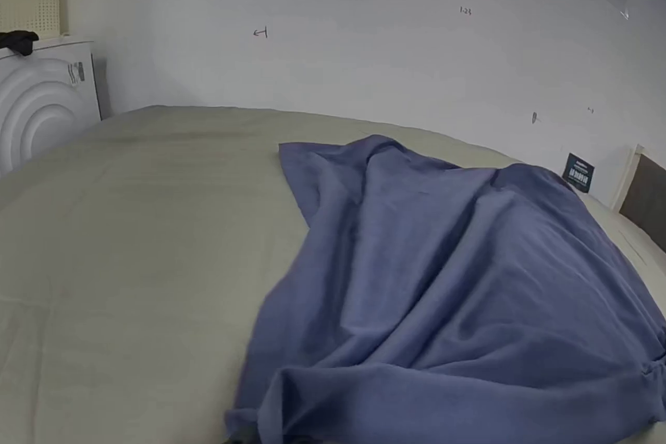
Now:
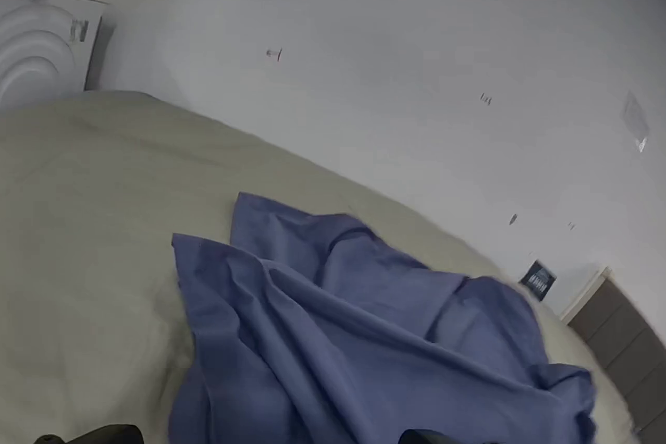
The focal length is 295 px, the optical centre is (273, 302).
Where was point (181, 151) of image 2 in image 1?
[216, 133]
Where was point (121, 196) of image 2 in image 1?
[184, 170]
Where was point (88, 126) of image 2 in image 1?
[127, 138]
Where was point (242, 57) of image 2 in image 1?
[233, 44]
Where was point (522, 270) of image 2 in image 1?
[560, 167]
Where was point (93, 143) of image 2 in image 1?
[138, 147]
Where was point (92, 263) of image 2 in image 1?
[183, 210]
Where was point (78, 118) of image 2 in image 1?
[113, 136]
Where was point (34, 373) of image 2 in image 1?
[163, 278]
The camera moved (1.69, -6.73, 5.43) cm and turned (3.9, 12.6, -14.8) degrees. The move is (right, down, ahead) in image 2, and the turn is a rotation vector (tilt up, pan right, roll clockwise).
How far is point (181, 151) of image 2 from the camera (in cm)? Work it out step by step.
Match in image 1: (216, 133)
Lens distortion: too large to triangulate
Depth ≈ 42.8 cm
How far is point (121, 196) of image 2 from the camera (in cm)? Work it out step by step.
Match in image 1: (184, 170)
Lens distortion: too large to triangulate
Depth ≈ 27.1 cm
